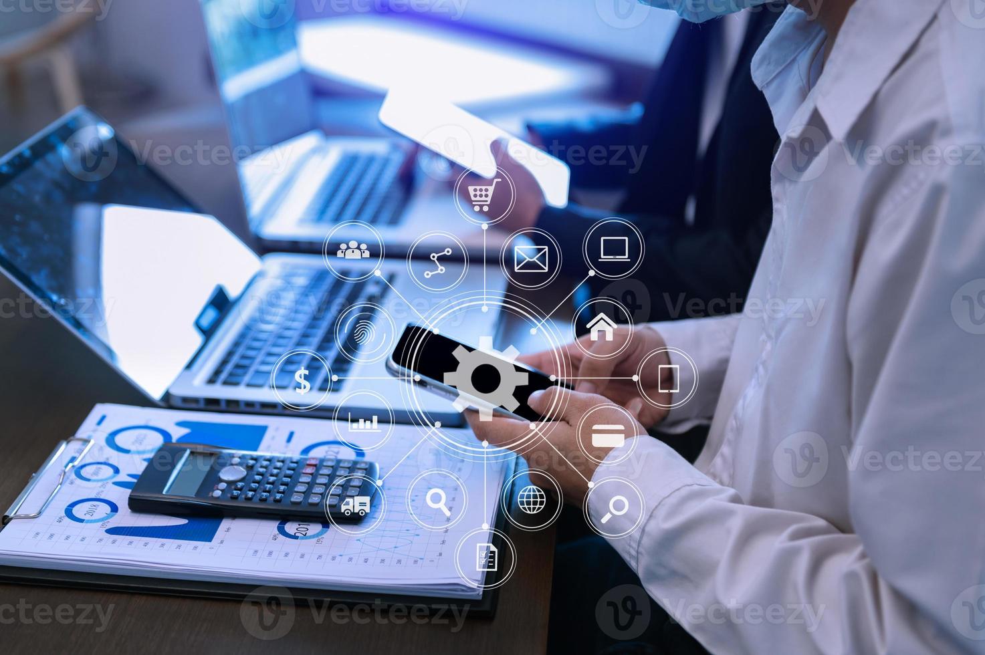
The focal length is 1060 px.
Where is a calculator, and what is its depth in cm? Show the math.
Location: (253, 484)
Edges: (137, 480), (375, 488)
Apparent size = sqrt((375 - 137)^2 + (488 - 480)^2) = 238 px
Real size: about 15.8 cm
Distance from the camera = focal length * real size / apparent size = 1060 * 15.8 / 238 = 70.4 cm
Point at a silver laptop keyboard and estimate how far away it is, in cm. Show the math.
Location: (297, 330)
Edges: (209, 383), (392, 275)
Apparent size = sqrt((392 - 209)^2 + (383 - 275)^2) = 212 px
Real size: about 17.1 cm
Distance from the camera = focal length * real size / apparent size = 1060 * 17.1 / 212 = 85.5 cm
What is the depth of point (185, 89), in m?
0.942
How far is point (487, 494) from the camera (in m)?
0.711
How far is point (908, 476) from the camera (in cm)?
57.7
